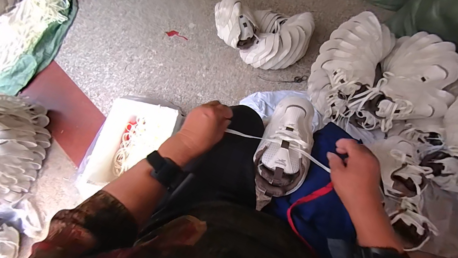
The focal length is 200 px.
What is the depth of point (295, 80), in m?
0.990
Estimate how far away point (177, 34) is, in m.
1.084
